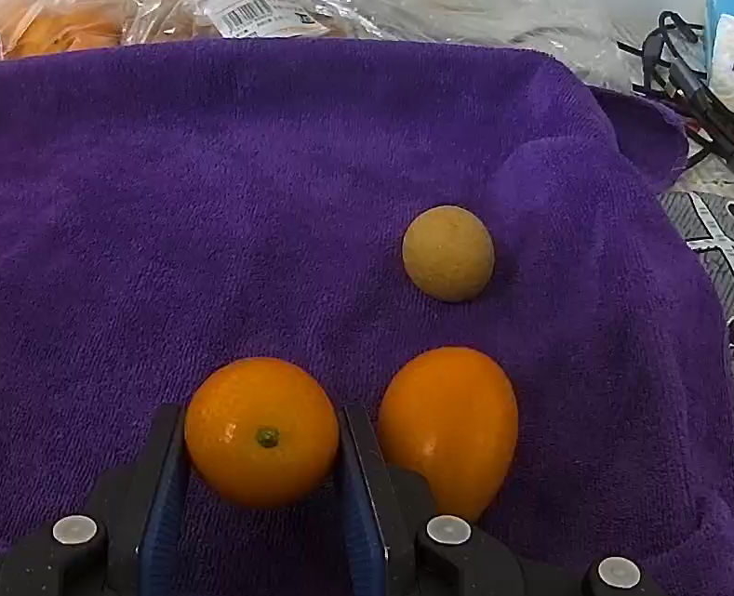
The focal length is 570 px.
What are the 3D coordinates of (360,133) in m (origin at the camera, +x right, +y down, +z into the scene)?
(-0.001, -0.064, 0.219)

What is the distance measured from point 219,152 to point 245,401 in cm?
14.1

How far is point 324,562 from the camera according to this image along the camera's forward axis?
11.8 cm

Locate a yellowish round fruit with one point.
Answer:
[447, 253]

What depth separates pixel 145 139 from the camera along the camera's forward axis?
0.220 metres

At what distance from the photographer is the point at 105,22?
26.8 cm

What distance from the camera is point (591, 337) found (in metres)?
0.143

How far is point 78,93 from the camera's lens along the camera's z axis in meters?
0.217

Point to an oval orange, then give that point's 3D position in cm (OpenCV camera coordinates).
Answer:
[448, 430], at (1.7, 2.6, 11.3)

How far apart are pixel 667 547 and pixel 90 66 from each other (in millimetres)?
260

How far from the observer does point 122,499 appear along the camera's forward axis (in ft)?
0.268

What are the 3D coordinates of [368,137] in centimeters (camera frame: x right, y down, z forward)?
(0.2, -6.2, 21.8)

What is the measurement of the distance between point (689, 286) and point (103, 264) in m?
0.179

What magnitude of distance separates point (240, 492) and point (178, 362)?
0.059m

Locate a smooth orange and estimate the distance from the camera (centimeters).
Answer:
(262, 431), 9.8 centimeters

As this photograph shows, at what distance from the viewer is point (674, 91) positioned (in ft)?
0.851

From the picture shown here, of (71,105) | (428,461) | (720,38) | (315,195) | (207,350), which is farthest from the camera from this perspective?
(720,38)

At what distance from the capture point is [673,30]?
33.2 centimetres

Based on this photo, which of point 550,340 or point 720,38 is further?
point 720,38

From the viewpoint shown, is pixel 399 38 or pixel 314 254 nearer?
pixel 314 254
